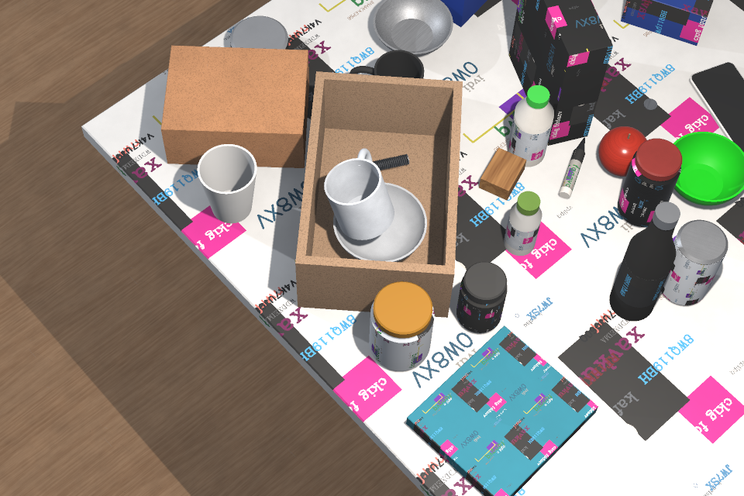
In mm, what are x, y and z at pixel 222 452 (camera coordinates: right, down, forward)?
(-285, 390, 2602)

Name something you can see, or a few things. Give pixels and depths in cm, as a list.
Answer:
- jar [649,180]: 179.5 cm
- box [236,104]: 187.6 cm

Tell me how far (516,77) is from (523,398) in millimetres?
524

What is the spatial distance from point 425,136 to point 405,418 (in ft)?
1.423

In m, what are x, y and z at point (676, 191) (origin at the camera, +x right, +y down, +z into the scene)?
(0.428, -0.079, 1.924)

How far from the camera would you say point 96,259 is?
9.195 feet

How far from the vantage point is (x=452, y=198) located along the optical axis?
1769 millimetres

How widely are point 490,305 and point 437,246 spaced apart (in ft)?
0.533

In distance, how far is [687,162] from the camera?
193.9 cm

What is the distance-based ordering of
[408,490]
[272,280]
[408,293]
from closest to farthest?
1. [408,293]
2. [272,280]
3. [408,490]

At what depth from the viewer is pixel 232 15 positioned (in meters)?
3.125

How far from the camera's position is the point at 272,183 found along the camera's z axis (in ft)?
6.287

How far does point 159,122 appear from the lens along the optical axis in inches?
77.26

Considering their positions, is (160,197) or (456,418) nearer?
(456,418)

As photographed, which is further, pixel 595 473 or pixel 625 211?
pixel 625 211

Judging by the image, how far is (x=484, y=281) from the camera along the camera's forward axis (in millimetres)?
1735

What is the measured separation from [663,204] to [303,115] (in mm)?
514

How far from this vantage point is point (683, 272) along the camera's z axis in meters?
1.764
